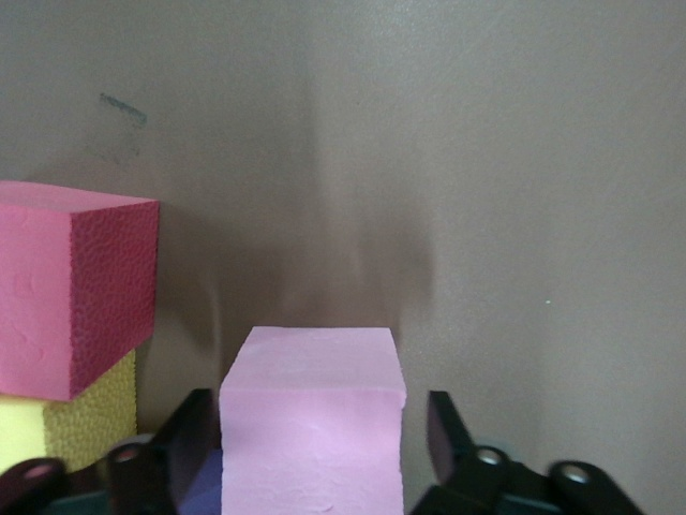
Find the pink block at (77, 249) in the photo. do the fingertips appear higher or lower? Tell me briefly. In the photo, the fingertips appear lower than the pink block at (77, 249).
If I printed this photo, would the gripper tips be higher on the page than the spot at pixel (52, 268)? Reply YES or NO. NO.
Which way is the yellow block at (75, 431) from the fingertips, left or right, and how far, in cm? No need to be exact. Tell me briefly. Laterally, the yellow block at (75, 431) lies away from the gripper tips by 8 cm left.
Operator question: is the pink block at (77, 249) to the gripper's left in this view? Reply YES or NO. YES
